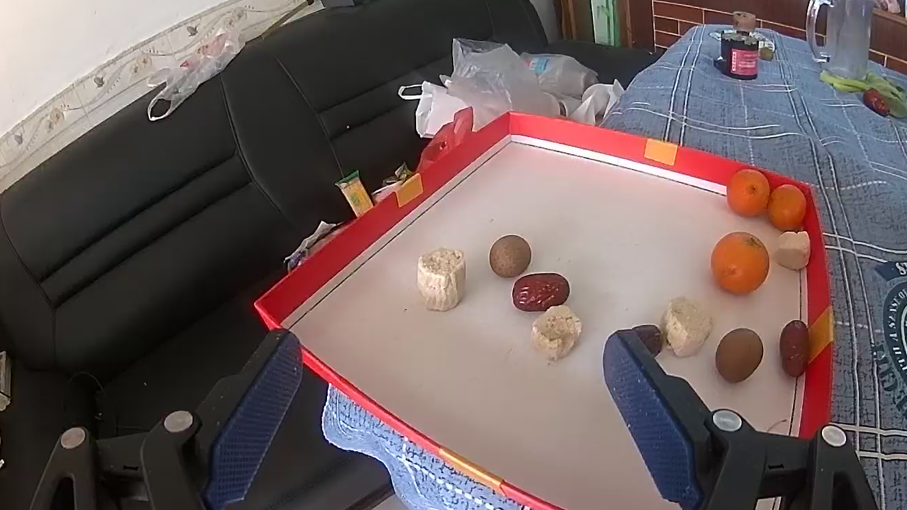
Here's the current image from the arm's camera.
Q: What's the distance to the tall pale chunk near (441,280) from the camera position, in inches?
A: 8.0 in
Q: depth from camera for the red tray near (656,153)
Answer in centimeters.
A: 29.3 cm
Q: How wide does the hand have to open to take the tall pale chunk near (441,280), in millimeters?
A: 24 mm
